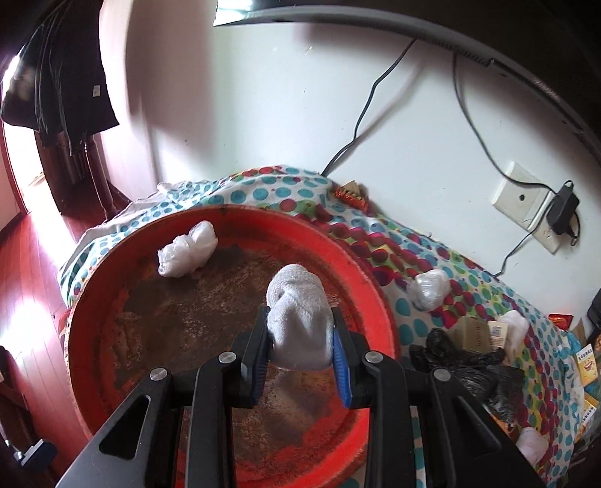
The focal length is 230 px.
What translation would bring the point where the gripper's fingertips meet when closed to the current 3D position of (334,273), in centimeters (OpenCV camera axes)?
(4.0, -1.5, 14.3)

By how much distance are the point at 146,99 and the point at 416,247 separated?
939 millimetres

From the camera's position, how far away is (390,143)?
12.59 inches

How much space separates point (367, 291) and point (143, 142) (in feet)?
3.22

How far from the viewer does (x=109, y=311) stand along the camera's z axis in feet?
0.62

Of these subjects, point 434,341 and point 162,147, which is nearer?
point 434,341

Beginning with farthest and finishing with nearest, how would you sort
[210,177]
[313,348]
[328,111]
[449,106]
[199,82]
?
[210,177]
[199,82]
[328,111]
[449,106]
[313,348]

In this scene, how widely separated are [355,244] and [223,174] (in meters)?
0.42

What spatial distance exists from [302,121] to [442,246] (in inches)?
13.27

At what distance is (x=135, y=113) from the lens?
2.050 feet

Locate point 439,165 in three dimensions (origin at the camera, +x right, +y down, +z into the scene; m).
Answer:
(0.218, -0.141, 0.295)

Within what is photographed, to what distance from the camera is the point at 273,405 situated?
0.17 meters

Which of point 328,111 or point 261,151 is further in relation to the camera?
point 261,151

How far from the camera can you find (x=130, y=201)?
1.13 meters

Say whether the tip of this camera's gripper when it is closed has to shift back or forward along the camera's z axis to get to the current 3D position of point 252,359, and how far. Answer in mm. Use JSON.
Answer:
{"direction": "back", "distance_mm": 55}

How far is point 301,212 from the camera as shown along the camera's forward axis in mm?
339

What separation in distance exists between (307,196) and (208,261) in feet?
0.60

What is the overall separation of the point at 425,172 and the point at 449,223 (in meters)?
0.10

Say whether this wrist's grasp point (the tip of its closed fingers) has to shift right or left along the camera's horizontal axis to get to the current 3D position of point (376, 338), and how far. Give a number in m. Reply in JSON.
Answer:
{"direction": "right", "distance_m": 0.074}

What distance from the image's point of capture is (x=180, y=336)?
195mm

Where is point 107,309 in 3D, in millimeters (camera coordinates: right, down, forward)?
(-217, 62, 190)

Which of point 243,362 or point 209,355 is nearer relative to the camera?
point 243,362

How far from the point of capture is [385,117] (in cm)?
29.7

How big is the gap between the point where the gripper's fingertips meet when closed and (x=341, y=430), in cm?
12.2

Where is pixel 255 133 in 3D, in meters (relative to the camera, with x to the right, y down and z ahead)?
(-0.094, -0.260, 0.441)

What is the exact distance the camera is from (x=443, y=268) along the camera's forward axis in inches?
12.54

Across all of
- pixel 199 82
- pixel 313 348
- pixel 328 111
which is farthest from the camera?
pixel 199 82
